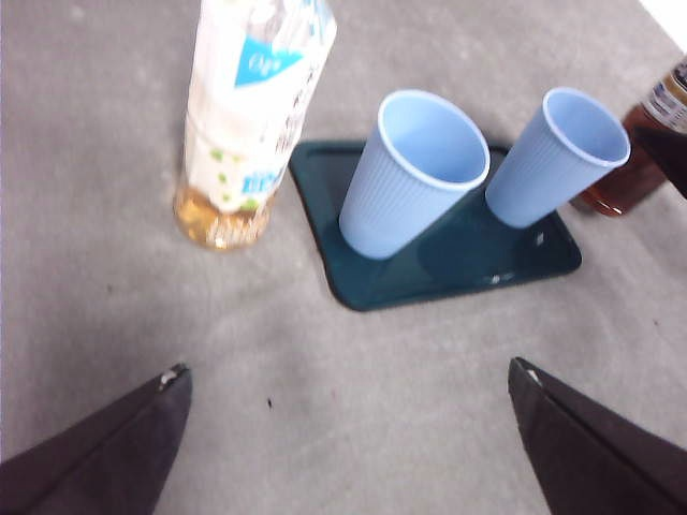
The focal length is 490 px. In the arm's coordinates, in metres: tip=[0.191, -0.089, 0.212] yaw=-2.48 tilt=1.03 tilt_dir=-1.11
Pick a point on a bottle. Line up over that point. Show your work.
Bottle: pixel (261, 48)
Going straight down, the gripper lands at: (243, 512)
Error right in the image ~ -0.038 m, ignoring height (the point only appears right of the landing spot because of the viewpoint)
Error up in the image ~ 0.154 m
Image right, in the arm's axes = (cos(yaw), sin(yaw)) = (cos(-2.48), sin(-2.48)) = (-0.789, -0.614)
Image up, in the arm's axes = (-sin(yaw), cos(yaw)) = (0.614, -0.789)
Move = error right * image right + error up * image up = -0.038 * (-0.789, -0.614) + 0.154 * (0.614, -0.789) = (0.125, -0.098) m
Goal = tip + move = (0.191, -0.089) + (0.125, -0.098) = (0.316, -0.187) m
Length of the move = sqrt(0.125**2 + (-0.098)**2) = 0.159 m
Lined up before the move (within 0.02 m)? 0.159 >= 0.02, so no
